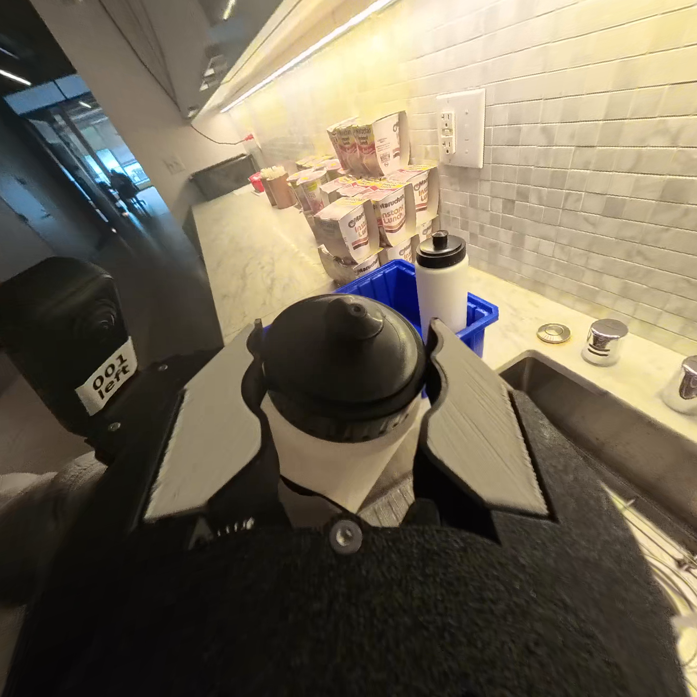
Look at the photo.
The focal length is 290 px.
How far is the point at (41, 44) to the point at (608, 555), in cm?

About 810.1 centimetres

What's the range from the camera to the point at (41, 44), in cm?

About 453.0 centimetres

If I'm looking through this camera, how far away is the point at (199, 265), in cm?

About 376.4 centimetres

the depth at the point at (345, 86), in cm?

About 79.0 centimetres

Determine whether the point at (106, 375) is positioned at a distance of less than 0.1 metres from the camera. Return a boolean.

False

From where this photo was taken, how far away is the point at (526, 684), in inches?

About 1.5 inches

